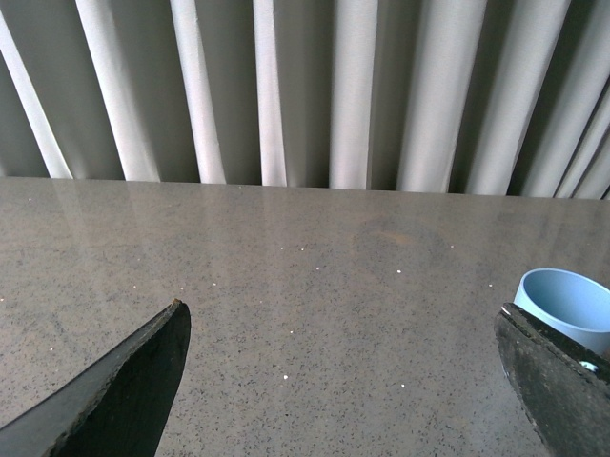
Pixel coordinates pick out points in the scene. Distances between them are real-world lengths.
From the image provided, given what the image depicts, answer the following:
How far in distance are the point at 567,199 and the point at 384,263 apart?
0.44 meters

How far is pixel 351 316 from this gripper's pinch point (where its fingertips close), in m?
0.34

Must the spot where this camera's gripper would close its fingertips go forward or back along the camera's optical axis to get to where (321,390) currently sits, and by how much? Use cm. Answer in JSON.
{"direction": "forward", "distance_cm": 25.0}

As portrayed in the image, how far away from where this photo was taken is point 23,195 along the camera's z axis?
702 mm

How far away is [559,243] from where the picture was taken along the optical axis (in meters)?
0.57

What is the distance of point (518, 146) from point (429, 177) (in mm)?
153

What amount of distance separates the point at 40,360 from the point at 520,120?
73.4 centimetres

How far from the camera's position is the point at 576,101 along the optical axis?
600 millimetres

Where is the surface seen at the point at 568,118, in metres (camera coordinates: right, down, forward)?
(0.433, -0.189, 0.618)

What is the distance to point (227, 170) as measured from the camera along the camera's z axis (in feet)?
2.35

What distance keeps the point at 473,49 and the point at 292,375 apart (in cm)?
53.1

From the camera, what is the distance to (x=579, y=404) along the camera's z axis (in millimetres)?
73

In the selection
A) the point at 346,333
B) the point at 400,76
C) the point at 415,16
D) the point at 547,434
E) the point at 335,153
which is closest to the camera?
the point at 547,434

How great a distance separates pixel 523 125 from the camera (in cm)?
62.3

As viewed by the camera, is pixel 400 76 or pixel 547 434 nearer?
pixel 547 434

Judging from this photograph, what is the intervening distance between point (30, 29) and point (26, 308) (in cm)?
44.6

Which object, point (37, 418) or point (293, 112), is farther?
point (293, 112)

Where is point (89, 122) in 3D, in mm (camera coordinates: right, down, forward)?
(-399, -206, 699)

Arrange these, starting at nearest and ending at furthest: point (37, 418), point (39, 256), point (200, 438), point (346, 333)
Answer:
1. point (37, 418)
2. point (200, 438)
3. point (346, 333)
4. point (39, 256)

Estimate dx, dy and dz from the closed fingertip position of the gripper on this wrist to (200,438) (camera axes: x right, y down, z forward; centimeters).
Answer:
(-9.4, 14.8, 20.9)

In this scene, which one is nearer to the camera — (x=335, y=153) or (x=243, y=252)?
(x=243, y=252)

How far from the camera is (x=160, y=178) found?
73.3 cm

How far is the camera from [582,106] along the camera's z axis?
599 mm

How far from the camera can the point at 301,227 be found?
0.61 meters

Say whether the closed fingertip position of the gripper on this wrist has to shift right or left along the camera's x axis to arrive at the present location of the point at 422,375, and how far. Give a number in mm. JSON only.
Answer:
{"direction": "right", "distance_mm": 106}

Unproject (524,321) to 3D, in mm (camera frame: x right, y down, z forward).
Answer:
(52, 21, 89)

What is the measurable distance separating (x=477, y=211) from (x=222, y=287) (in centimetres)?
45.6
